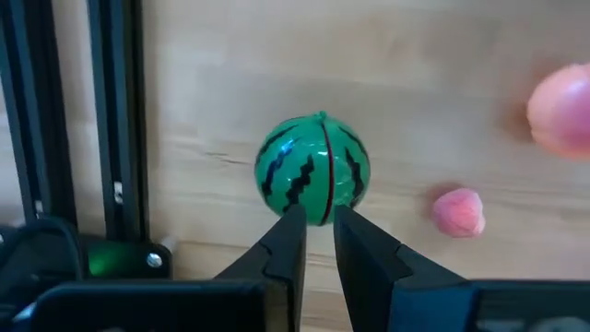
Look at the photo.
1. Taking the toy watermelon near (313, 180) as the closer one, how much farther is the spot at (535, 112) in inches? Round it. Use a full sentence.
Subtracting the depth of the toy watermelon near (313, 180) from that of the spot at (535, 112) gives 1 inch.
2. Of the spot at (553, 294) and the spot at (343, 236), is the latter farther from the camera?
yes
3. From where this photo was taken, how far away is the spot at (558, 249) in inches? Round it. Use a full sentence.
The image puts the spot at (558, 249) at a depth of 8 inches.
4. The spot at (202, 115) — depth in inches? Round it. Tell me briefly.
The depth of the spot at (202, 115) is 8 inches.
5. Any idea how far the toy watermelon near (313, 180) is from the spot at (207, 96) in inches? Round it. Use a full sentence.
A string stretched from the toy watermelon near (313, 180) to the spot at (207, 96) would measure 4 inches.
